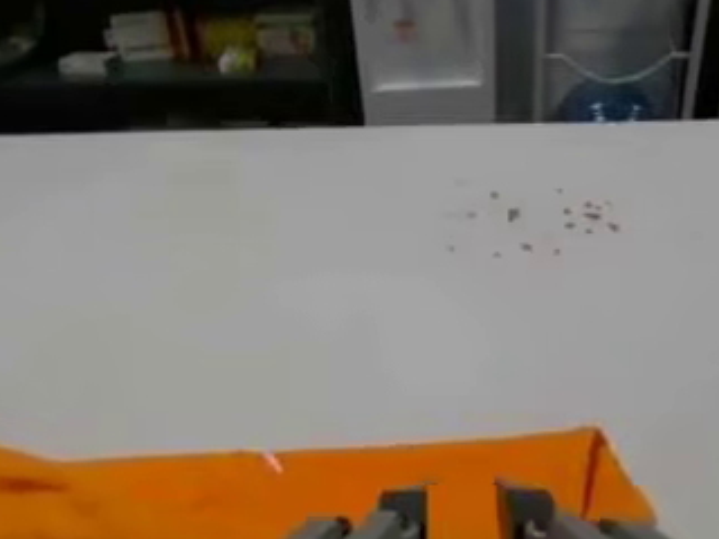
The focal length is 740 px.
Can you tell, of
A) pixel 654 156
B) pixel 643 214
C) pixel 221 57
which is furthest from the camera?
pixel 221 57

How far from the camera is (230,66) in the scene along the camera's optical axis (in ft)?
5.952

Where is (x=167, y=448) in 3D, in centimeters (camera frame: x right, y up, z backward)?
(-9.5, -8.9, -37.1)

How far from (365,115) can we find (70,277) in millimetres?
1344

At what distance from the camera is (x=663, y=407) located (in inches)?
13.66

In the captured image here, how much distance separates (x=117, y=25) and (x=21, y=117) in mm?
472

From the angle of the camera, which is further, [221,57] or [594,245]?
[221,57]

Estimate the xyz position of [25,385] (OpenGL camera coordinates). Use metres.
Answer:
(-0.186, -0.066, -0.427)

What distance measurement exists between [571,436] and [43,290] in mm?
357

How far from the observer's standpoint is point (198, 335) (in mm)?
444

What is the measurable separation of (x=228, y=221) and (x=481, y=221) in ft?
0.609

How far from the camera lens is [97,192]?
61.7cm

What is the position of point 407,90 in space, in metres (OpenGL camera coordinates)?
(0.112, 0.394, -1.664)

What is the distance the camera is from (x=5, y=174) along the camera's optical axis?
66.6 centimetres

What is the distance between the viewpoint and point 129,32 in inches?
77.27

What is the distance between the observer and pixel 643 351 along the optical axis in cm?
38.3

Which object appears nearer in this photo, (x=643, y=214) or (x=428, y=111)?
(x=643, y=214)

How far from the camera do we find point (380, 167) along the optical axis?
596 mm

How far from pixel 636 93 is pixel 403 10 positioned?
1.889 feet

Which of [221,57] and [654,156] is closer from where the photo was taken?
[654,156]

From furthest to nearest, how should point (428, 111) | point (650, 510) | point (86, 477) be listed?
point (428, 111) > point (86, 477) > point (650, 510)

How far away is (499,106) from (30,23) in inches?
49.29

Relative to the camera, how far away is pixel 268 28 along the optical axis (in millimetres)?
1904
